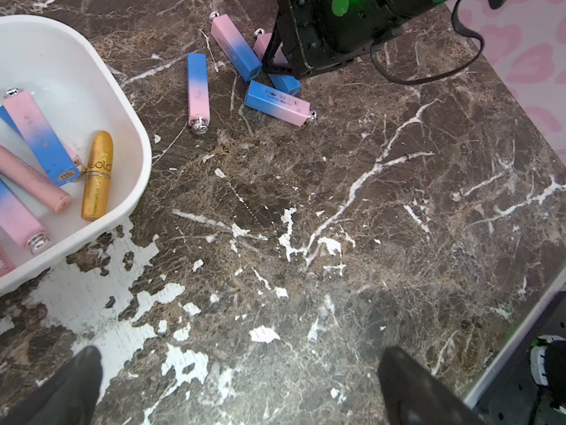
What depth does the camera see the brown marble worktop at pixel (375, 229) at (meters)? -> 0.34 m
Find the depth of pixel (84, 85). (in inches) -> 9 in
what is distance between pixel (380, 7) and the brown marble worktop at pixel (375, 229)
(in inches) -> 8 in
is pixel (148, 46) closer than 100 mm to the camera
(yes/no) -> no
